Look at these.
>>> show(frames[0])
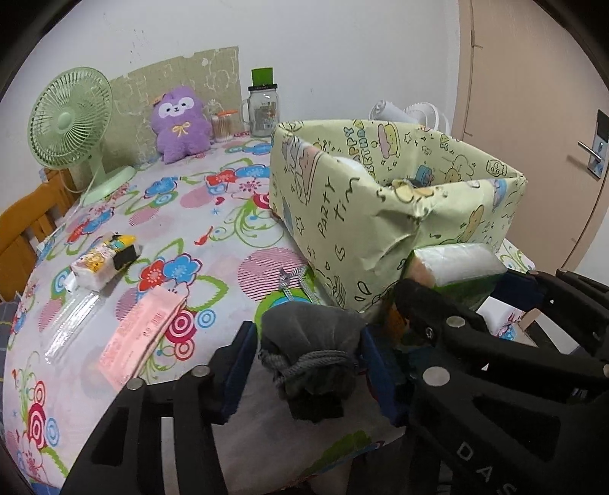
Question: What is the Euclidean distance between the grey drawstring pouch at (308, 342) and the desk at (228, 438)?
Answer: 76 mm.

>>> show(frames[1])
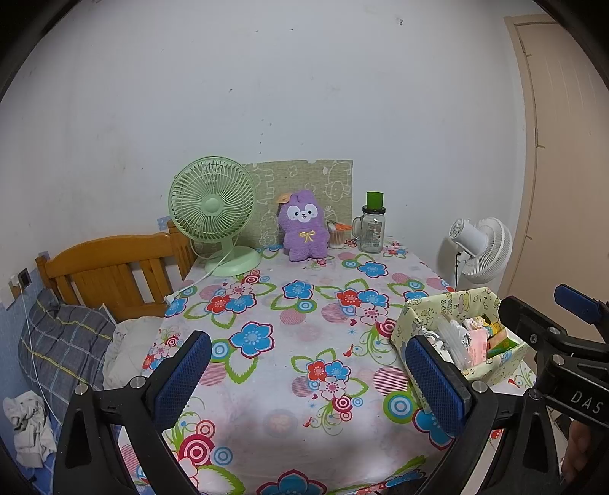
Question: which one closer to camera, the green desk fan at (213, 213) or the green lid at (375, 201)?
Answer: The green desk fan.

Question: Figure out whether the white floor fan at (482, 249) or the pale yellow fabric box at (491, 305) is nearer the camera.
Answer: The pale yellow fabric box.

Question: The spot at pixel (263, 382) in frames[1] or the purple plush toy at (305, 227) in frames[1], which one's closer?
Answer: The spot at pixel (263, 382) in frames[1].

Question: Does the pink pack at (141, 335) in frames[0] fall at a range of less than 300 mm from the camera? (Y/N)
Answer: Y.

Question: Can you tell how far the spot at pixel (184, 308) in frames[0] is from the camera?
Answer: 166 mm.

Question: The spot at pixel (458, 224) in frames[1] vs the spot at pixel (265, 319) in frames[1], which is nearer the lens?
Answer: The spot at pixel (265, 319) in frames[1].

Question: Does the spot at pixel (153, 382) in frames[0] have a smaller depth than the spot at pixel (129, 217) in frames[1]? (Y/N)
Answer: Y.

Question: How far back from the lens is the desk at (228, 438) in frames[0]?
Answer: 101 mm.

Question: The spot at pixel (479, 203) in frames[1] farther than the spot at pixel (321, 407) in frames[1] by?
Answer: 587 mm.

